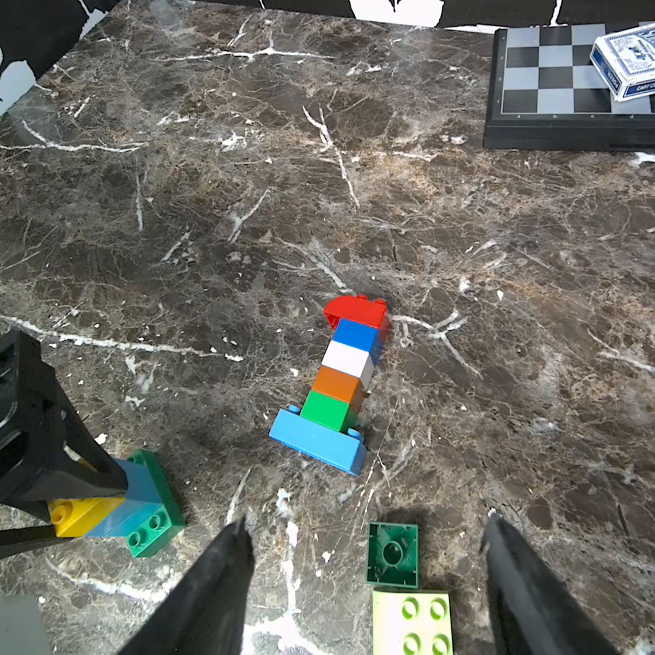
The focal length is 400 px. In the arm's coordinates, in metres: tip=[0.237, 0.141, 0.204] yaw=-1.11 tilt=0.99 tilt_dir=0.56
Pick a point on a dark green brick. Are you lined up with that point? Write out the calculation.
Dark green brick: pixel (392, 553)
Spot straight below the gripper: (409, 548)
Error right in the picture ≈ -0.011 m
Error up in the picture ≈ -0.002 m
Picture right, in the arm's axes = (cos(yaw), sin(yaw)) = (cos(-1.11), sin(-1.11)) = (0.445, -0.896)
Picture up, in the arm's axes = (-sin(yaw), cos(yaw)) = (0.896, 0.445)
Move = error right · picture right + error up · picture up = -0.011 · (0.445, -0.896) + (-0.002) · (0.896, 0.445) = (-0.007, 0.009) m
Target = tip + move = (0.237, 0.141) + (-0.007, 0.009) = (0.230, 0.150) m
Distance to move = √((-0.007)² + 0.009²) = 0.011 m
Lined up (within 0.02 m)? 0.011 < 0.02, so yes
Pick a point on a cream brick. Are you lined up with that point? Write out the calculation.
Cream brick: pixel (413, 622)
Spot straight below the gripper: (409, 548)
Error right in the picture ≈ -0.001 m
Error up in the picture ≈ -0.035 m
Picture right, in the arm's axes = (cos(yaw), sin(yaw)) = (cos(-1.11), sin(-1.11)) = (0.445, -0.896)
Picture up, in the arm's axes = (-sin(yaw), cos(yaw)) = (0.896, 0.445)
Move = error right · picture right + error up · picture up = -0.001 · (0.445, -0.896) + (-0.035) · (0.896, 0.445) = (-0.032, -0.015) m
Target = tip + move = (0.237, 0.141) + (-0.032, -0.015) = (0.205, 0.126) m
Distance to move = √((-0.032)² + (-0.015)²) = 0.035 m
Lined up (within 0.02 m)? 0.035 ≥ 0.02, so no
